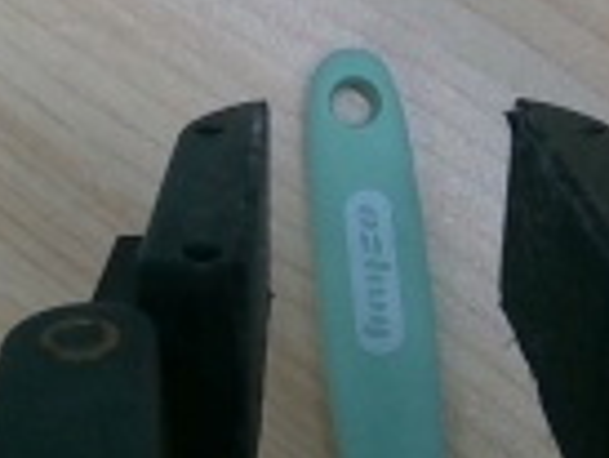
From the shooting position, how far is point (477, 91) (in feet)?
0.513

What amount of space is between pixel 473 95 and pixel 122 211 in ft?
0.196

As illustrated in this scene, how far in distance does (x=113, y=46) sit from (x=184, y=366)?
0.091 metres

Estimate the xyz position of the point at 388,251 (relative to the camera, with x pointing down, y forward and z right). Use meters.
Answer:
(0.003, 0.149, 0.013)

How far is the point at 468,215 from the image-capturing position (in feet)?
0.514

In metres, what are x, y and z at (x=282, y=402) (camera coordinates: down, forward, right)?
(0.027, 0.157, -0.003)

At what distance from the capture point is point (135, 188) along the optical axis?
15.5cm

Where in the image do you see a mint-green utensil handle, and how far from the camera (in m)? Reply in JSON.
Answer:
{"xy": [380, 340], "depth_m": 0.148}

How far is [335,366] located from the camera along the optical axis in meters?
0.150

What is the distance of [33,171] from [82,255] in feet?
0.051

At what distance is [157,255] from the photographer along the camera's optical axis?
7.3 centimetres

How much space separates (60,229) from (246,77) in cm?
3.8

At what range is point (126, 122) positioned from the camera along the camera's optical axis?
6.10 inches

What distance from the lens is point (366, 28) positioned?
0.511ft

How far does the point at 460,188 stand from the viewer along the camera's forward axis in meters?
0.157
